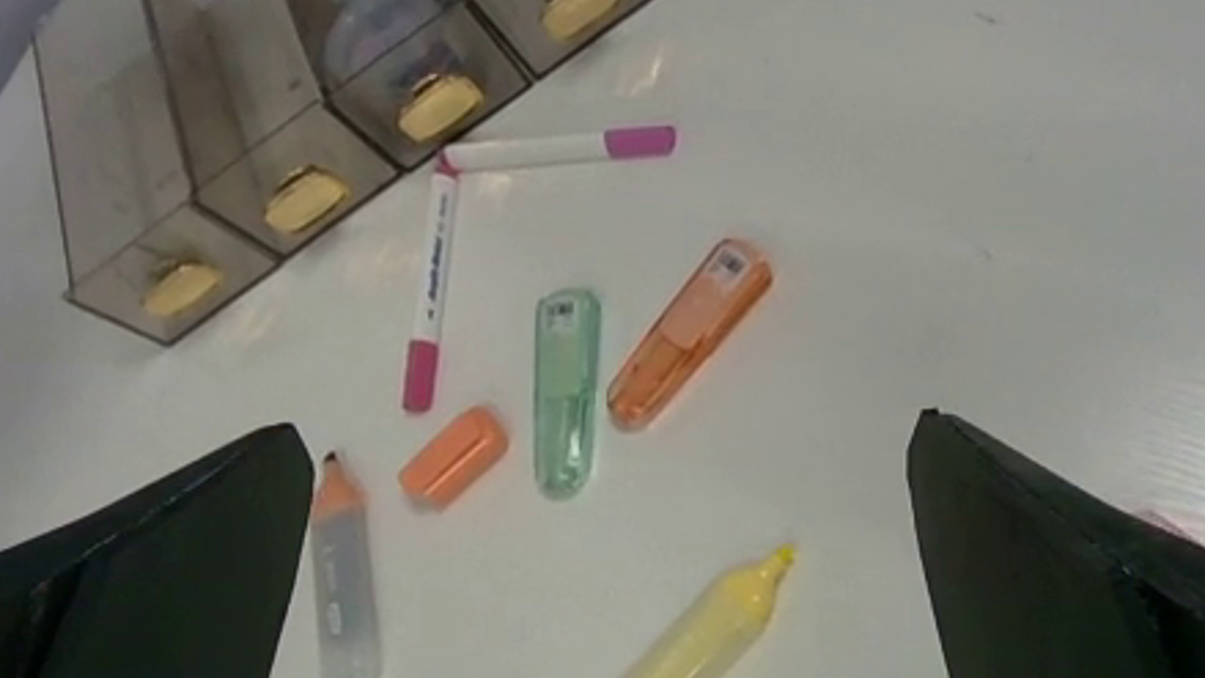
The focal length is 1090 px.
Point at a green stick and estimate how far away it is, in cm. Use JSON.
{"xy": [564, 391], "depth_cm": 43.4}
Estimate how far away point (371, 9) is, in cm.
52.2
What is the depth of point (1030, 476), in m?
0.12
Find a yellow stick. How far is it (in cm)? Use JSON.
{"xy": [682, 668], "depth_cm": 36.7}
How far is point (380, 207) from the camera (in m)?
0.53
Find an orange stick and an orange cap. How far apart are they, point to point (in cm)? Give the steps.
Orange stick: at (693, 333), depth ≈ 42.0 cm
Orange cap: at (454, 454), depth ≈ 43.9 cm
Offset across the image ≈ 10.8 cm
Depth offset = 43.9 − 42.0 = 1.9 cm
Total distance = √(offset across the image² + depth offset²) = √(10.8² + 1.9²) = 11.0 cm
